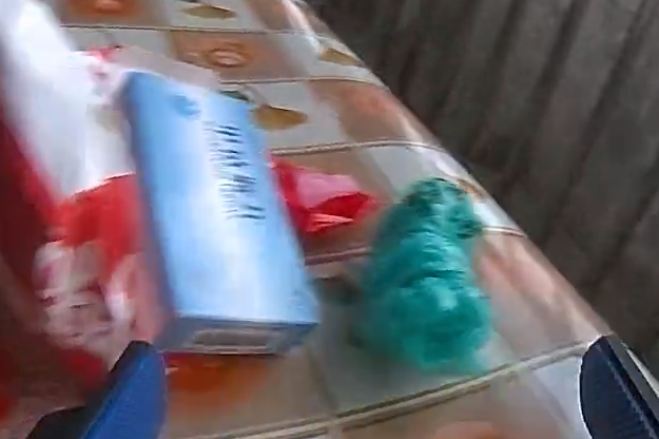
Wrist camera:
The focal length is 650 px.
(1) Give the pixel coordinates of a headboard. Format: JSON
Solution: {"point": null}
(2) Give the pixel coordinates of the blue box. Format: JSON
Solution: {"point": [220, 220]}
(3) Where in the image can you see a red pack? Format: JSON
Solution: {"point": [15, 156]}
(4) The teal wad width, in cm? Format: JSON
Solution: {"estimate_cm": 5.5}
